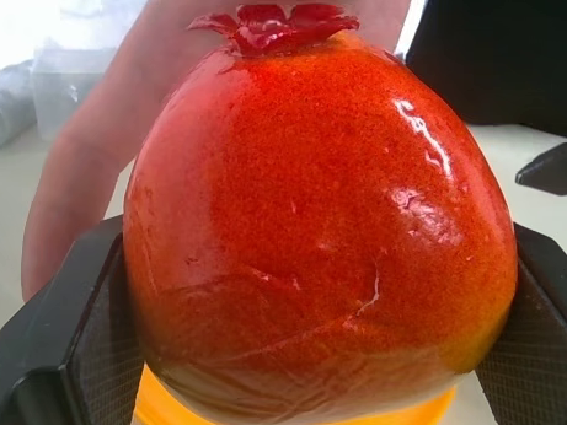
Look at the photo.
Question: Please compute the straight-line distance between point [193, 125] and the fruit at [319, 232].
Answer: About 2.4 centimeters.

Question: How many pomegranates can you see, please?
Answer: One.

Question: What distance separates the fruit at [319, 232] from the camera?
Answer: About 6.5 centimeters.

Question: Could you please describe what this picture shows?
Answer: A close-up of a shiny, pomegranate-like fruit with a small crown on top, held between dark gripper fingers above something orange, with what looks like a hand behind it.

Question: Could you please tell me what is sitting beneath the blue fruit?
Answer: The fruit is red, not blue; something orange is beneath it.

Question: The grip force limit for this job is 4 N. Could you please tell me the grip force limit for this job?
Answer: 4 N.

